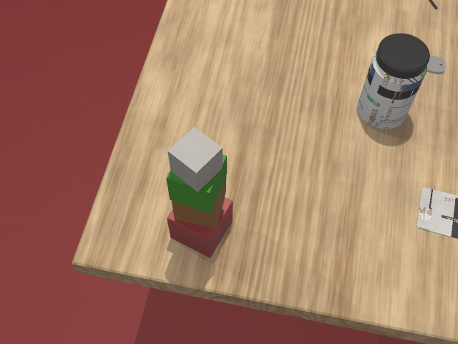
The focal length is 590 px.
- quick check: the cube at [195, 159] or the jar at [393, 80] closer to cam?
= cube
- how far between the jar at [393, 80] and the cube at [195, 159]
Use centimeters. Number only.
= 26.7
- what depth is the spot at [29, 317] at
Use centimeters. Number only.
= 133.0
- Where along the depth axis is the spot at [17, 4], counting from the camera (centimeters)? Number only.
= 182.6
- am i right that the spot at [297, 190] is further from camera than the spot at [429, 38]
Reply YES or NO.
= NO
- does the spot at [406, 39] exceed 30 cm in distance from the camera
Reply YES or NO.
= YES
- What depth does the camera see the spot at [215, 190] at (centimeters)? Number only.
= 54.4
